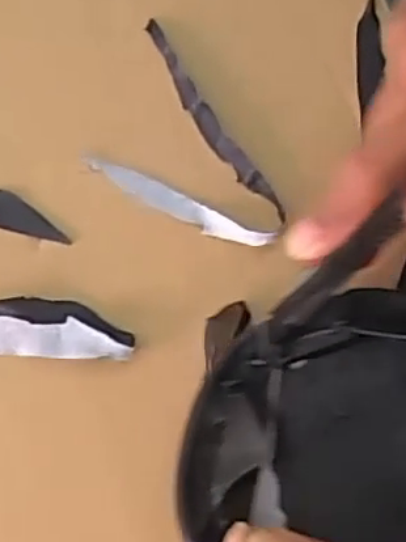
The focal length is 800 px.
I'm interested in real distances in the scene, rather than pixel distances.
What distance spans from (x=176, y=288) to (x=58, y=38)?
0.415ft

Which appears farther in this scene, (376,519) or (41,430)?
(41,430)

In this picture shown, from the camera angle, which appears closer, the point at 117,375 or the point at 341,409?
the point at 341,409

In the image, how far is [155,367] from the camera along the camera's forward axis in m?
0.334

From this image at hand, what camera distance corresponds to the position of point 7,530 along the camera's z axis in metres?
0.324

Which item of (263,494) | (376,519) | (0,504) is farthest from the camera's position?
(0,504)

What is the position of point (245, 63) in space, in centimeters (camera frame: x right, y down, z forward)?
(2.0, -9.3, 36.6)

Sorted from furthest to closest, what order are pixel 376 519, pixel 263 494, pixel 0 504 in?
1. pixel 0 504
2. pixel 376 519
3. pixel 263 494

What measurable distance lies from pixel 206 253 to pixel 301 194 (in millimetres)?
48

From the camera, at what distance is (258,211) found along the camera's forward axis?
34.7 cm

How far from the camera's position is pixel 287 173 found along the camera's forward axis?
0.347 metres

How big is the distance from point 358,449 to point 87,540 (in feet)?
0.379

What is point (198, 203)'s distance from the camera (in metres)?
0.350

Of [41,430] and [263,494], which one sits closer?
[263,494]

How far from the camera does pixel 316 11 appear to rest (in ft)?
1.217

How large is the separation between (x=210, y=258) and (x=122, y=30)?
0.112m

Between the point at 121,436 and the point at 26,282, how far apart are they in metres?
0.077

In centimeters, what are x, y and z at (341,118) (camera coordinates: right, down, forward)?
(6.1, -6.6, 35.0)

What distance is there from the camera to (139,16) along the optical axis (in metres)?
0.375

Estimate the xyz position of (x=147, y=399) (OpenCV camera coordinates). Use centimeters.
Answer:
(-2.3, 5.4, 33.2)

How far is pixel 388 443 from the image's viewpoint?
0.977ft

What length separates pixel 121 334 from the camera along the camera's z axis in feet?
1.087

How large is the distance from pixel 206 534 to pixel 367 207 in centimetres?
12.7
